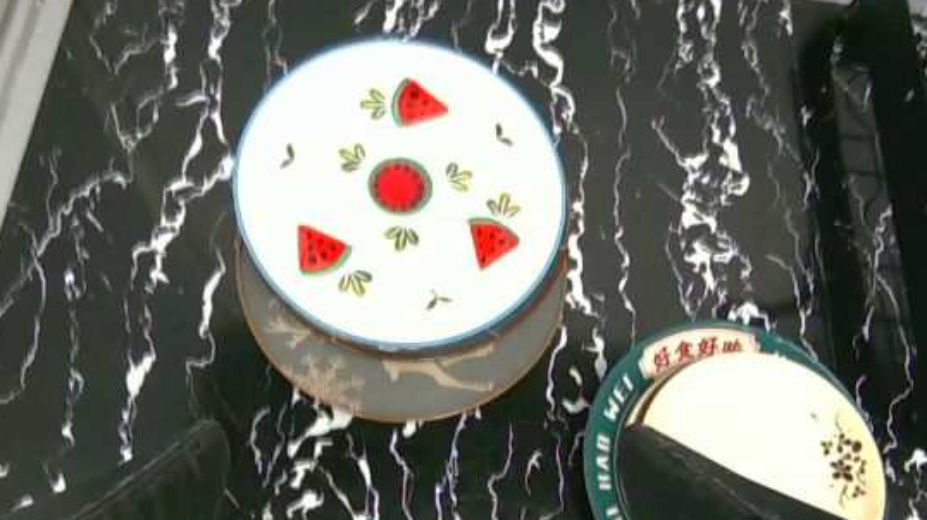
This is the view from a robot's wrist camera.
If the two vertical halves of the frame changed places, would the part of the teal-rimmed cream plate at pixel (x=647, y=388) be found to the right of the centre line? Return JSON.
Answer: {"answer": "no"}
Were the teal-rimmed cream plate at pixel (x=647, y=388) exchanged with an item placed at the very middle of the picture, in which direction, right or left, would the teal-rimmed cream plate at pixel (x=647, y=388) be carried? Return JSON.
Answer: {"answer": "left"}
